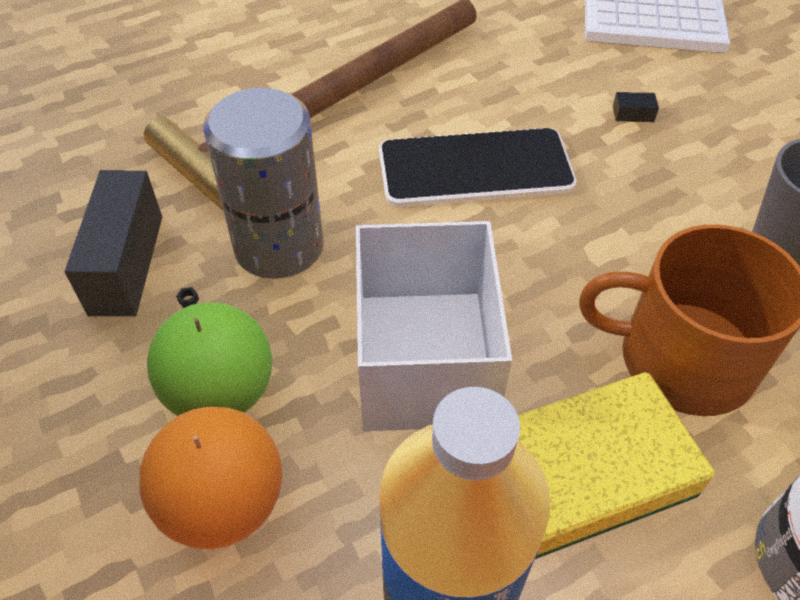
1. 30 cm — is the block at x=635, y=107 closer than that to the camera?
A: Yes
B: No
B
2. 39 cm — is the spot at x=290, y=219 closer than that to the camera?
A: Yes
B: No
B
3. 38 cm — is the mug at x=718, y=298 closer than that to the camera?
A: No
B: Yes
A
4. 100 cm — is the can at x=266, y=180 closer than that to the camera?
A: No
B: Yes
B
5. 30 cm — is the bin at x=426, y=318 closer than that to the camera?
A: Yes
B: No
B
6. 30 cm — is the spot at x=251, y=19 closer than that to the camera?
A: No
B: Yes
A
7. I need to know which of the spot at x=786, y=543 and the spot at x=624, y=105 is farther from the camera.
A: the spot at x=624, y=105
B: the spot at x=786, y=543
A
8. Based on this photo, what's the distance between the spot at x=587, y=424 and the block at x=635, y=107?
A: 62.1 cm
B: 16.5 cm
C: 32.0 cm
C
